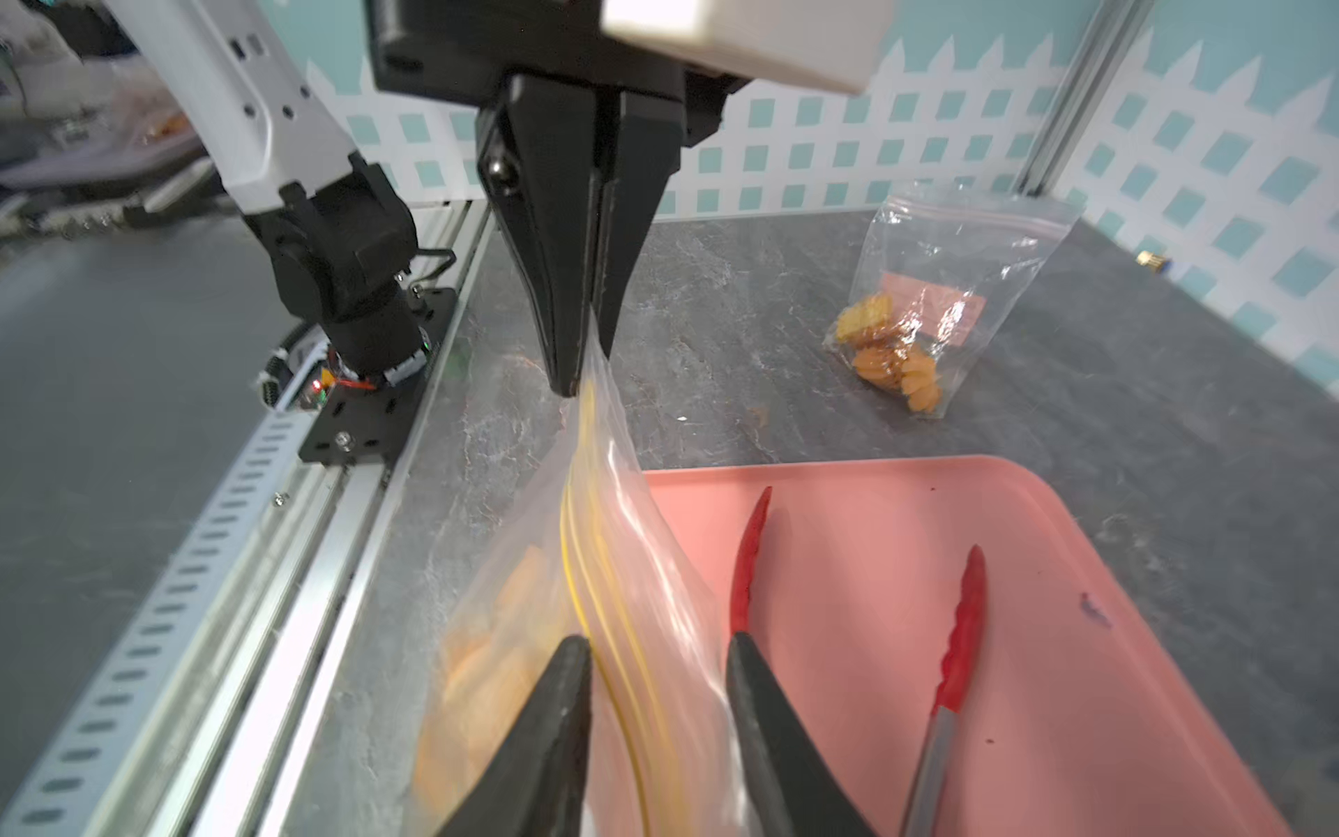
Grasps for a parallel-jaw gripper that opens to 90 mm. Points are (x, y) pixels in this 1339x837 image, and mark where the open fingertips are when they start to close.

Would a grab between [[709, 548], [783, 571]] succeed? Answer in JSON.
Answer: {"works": true}

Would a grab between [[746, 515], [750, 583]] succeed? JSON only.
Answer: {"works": false, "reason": "too_narrow"}

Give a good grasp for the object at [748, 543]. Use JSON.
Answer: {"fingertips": [[718, 555], [771, 571]]}

